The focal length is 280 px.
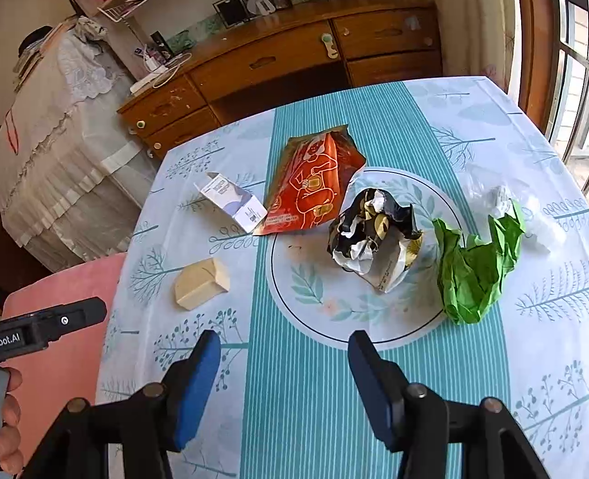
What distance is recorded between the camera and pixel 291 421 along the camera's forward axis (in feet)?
0.627

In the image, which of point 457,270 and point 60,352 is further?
point 60,352

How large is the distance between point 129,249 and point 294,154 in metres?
0.297

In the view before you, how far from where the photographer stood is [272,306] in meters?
0.255

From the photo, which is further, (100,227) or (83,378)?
(100,227)

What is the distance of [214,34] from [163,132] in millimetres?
583

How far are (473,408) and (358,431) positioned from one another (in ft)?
0.469

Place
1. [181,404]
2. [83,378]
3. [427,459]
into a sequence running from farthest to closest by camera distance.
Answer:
[83,378], [181,404], [427,459]

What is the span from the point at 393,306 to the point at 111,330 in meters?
0.361

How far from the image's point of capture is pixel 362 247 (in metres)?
0.210

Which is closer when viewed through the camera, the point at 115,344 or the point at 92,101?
the point at 115,344

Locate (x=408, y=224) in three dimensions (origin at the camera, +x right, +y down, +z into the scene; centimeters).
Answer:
(8.7, -1.2, 20.0)

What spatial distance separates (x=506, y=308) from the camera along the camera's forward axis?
0.588ft

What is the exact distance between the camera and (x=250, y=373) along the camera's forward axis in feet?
0.739

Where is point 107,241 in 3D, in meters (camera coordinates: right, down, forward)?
(-1.030, -0.007, 1.278)

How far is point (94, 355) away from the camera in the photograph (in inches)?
18.48

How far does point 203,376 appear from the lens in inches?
3.64

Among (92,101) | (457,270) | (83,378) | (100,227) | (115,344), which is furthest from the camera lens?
(100,227)

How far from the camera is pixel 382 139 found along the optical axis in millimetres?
328

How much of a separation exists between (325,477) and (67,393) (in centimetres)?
68.9

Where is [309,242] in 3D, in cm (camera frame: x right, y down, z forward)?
(1.6, 0.3, 28.0)

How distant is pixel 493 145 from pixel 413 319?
0.250 metres

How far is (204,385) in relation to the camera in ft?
0.297
